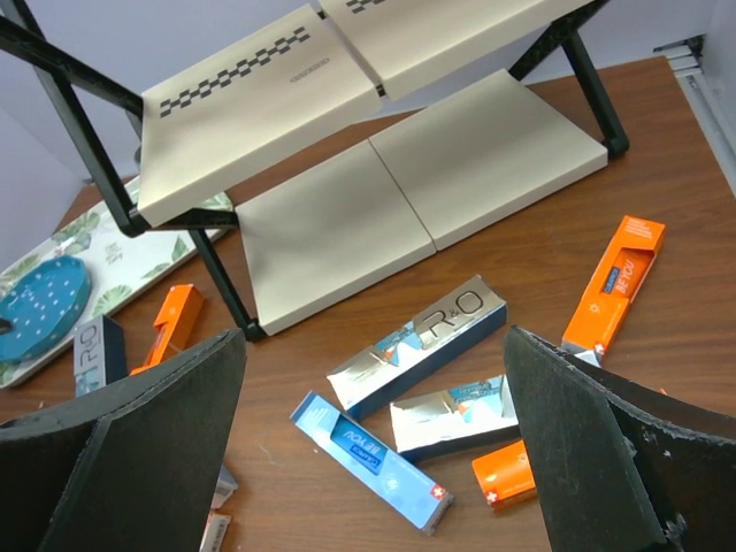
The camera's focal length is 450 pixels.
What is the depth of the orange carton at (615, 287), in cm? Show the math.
True size: about 4.4 cm
Endpoints: (592, 276), (634, 297)
Size in the image = sqrt((634 - 592)^2 + (297 - 276)^2) = 47 px
Distance from the camera = focal length * true size / size in the image = 450 * 4.4 / 47 = 42.1 cm
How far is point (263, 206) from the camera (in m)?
0.67
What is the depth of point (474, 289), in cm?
45.9
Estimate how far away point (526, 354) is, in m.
0.13
